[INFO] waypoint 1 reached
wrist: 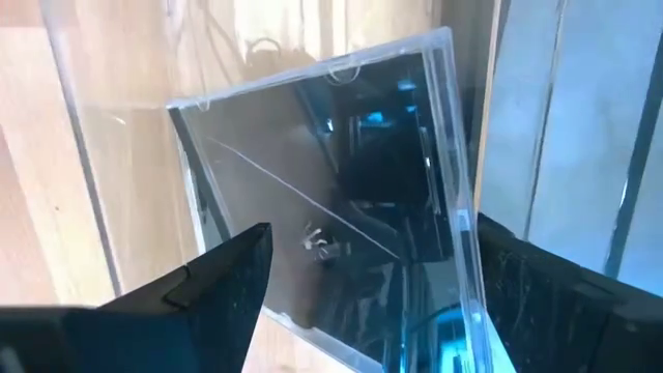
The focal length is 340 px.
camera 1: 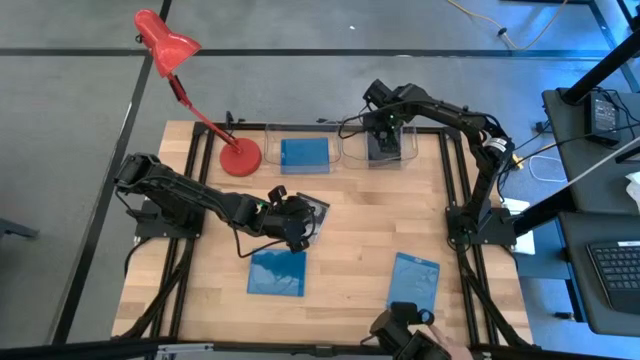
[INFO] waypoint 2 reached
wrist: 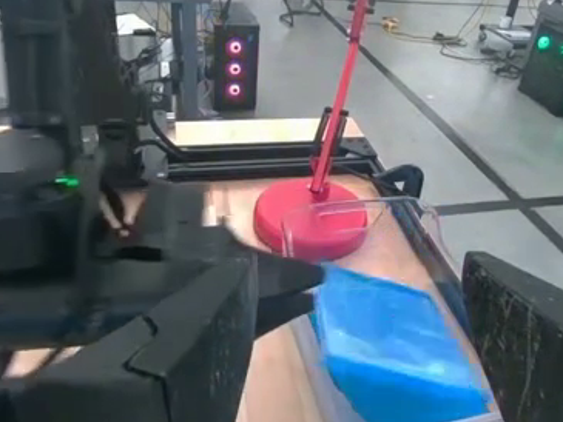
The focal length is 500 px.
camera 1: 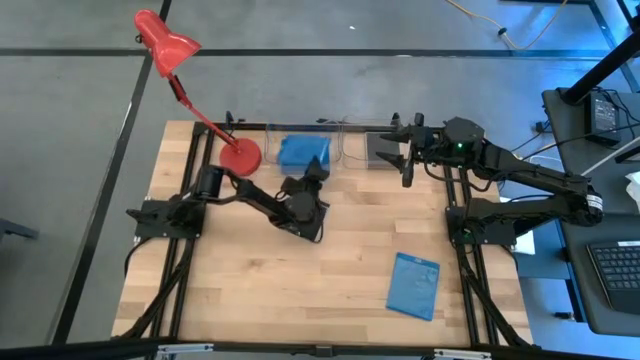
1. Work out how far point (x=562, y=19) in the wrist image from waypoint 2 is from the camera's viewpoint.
3123 millimetres
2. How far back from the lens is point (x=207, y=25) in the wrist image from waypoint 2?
2664 millimetres
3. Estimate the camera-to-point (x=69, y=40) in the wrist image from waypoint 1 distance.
163 millimetres
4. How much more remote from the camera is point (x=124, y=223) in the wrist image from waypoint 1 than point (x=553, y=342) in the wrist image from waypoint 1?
127 millimetres
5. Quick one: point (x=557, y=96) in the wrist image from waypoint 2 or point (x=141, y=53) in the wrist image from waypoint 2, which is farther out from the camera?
point (x=557, y=96) in the wrist image from waypoint 2
